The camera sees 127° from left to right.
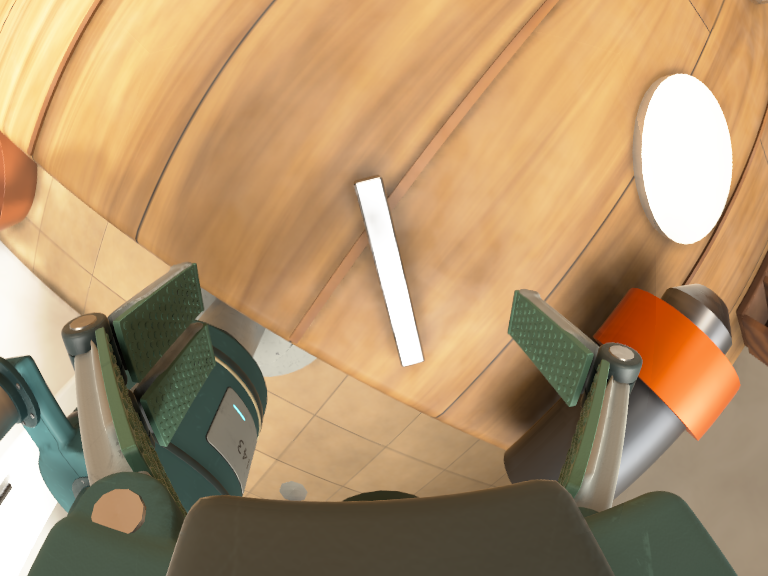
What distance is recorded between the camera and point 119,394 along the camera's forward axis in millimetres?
62

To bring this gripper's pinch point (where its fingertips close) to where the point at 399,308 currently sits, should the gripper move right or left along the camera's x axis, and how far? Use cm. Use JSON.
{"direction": "right", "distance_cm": 2.2}

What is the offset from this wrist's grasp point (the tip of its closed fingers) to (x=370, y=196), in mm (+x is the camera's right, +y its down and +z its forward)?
(6, -63, 5)

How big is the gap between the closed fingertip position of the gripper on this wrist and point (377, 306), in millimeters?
47

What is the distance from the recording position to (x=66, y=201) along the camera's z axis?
834mm

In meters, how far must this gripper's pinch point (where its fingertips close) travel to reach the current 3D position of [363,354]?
0.066

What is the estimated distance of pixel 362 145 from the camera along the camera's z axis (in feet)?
0.604

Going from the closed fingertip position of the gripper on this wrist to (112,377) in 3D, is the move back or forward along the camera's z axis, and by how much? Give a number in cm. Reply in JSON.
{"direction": "back", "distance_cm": 10.8}

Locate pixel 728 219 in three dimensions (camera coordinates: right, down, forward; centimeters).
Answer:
(34.8, -6.9, 22.2)

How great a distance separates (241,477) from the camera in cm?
40.9

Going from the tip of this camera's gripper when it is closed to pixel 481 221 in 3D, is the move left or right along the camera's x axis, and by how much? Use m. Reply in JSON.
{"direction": "right", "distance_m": 0.073}

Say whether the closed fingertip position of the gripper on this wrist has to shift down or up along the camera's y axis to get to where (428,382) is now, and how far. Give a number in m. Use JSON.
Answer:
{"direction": "down", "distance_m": 0.055}

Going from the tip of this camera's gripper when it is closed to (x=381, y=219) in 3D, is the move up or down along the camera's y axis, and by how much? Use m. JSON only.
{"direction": "up", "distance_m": 0.051}

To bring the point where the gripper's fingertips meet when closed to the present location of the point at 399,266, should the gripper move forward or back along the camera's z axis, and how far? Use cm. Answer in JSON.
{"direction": "forward", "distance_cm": 2.1}

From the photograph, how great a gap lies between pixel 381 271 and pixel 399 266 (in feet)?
0.035

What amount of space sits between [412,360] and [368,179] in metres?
0.115

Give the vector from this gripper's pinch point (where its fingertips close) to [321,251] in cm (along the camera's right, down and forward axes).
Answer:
(-2.5, -3.6, 3.0)

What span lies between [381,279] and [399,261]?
0.048 ft

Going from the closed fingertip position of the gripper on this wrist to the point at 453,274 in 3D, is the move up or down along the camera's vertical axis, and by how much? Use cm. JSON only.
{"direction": "up", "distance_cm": 2.3}

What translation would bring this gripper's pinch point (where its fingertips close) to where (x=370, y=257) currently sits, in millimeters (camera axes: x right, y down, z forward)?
(5, -32, 34)
